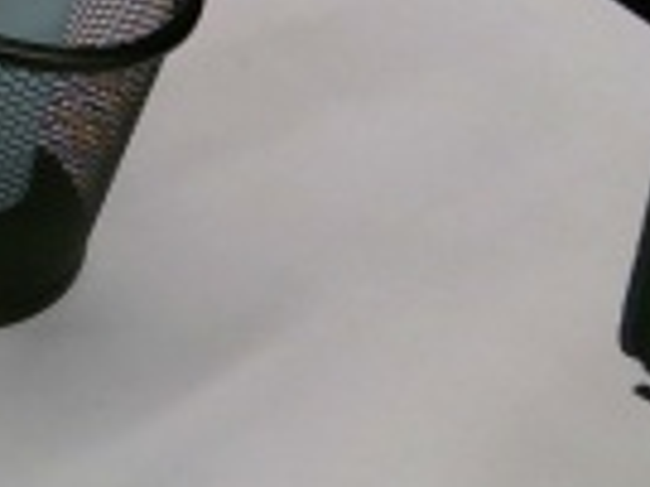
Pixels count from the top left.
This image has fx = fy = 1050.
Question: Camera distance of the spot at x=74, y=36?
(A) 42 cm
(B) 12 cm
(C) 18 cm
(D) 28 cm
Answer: D

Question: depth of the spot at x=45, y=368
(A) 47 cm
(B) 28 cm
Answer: B

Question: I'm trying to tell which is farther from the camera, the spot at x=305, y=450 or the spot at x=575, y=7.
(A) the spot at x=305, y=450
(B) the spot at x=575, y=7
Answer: B

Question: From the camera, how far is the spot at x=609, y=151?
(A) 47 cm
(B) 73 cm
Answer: A

